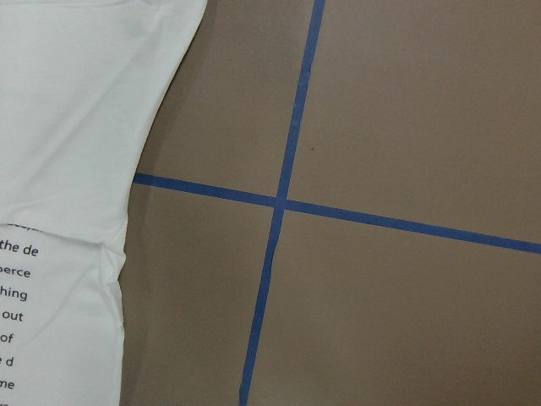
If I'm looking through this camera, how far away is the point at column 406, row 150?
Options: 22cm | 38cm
38cm

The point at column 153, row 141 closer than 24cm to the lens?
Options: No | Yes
No

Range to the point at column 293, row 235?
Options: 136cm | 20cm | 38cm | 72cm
38cm

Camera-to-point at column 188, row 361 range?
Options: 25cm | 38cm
38cm

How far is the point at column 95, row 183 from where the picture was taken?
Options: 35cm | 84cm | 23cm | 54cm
35cm

